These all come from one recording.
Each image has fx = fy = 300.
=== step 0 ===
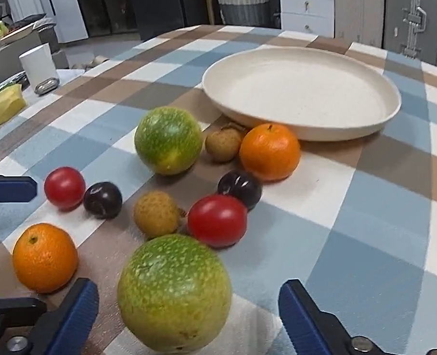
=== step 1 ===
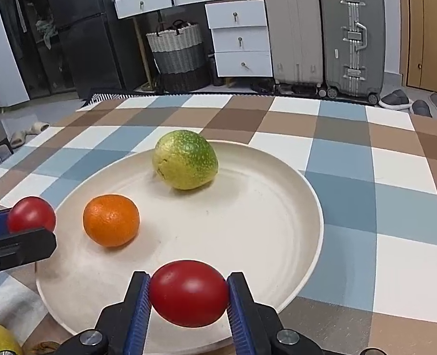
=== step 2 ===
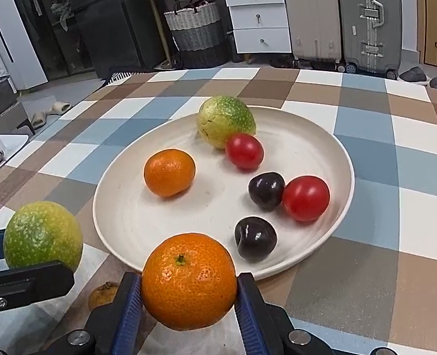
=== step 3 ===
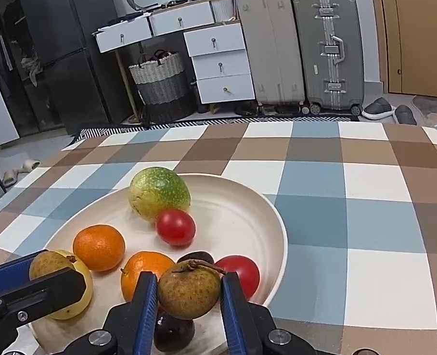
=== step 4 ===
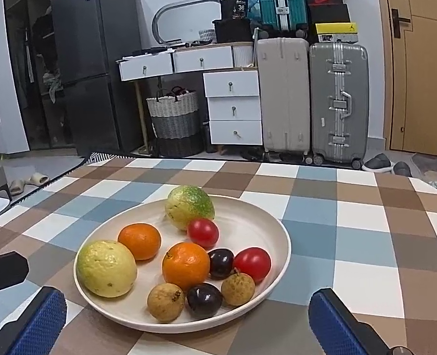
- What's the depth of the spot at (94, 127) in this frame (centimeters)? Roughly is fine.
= 219
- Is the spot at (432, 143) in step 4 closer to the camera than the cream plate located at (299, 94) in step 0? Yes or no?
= no
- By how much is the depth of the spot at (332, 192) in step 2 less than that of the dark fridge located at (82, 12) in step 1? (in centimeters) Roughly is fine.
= 152
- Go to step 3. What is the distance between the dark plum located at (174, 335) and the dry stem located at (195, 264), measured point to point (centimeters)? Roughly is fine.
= 5
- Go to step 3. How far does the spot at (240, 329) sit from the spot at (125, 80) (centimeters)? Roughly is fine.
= 216
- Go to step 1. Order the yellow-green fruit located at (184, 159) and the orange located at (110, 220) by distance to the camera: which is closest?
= orange
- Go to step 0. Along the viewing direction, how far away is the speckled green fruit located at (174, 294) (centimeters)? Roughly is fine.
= 10
